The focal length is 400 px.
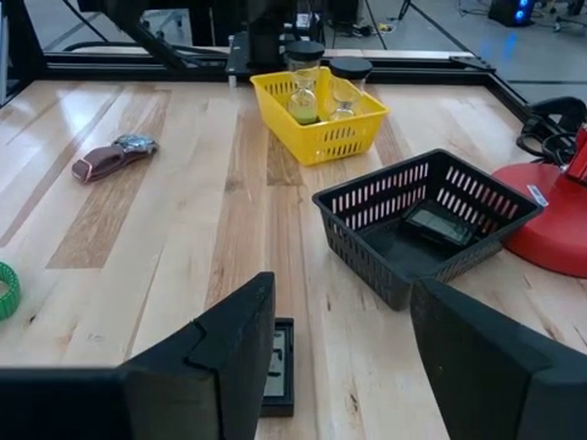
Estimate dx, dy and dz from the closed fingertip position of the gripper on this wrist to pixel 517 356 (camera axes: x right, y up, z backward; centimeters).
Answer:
(2.1, -0.2, 4.7)

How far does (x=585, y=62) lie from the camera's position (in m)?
3.178

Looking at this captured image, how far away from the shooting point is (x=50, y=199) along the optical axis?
15.64 inches

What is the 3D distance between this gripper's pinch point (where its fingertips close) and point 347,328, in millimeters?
190

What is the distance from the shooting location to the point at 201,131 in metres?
0.513

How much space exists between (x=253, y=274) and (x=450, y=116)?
397 mm

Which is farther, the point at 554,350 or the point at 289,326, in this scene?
the point at 289,326

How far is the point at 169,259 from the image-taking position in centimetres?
33.8

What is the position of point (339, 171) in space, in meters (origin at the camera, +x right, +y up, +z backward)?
(0.052, 0.054, -0.446)

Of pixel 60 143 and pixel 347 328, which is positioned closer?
pixel 347 328

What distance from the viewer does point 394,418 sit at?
0.778ft

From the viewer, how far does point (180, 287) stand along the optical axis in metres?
0.314

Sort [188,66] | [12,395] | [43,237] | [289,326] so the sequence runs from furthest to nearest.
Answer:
[188,66] > [43,237] > [289,326] > [12,395]

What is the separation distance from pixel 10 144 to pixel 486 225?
1.742 feet

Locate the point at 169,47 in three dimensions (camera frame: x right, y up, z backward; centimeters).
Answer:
(-19.2, 26.9, -62.6)

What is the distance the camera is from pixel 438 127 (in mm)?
533

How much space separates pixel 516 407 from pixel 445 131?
0.519 meters

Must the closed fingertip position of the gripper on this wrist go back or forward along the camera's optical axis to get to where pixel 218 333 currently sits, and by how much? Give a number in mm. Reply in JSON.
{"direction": "back", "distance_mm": 38}

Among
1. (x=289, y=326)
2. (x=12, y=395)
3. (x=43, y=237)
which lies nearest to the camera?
(x=12, y=395)

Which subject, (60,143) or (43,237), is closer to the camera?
(43,237)

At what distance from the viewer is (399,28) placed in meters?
3.739

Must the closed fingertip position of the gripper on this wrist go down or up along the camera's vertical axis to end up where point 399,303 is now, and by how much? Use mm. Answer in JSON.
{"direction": "down", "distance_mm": 42}

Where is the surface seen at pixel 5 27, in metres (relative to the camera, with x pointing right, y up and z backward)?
(-0.399, 0.267, -0.565)

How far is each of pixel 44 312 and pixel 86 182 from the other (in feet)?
0.551

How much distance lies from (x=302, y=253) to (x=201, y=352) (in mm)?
283

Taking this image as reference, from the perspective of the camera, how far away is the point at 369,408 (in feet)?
0.793

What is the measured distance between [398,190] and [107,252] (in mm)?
263
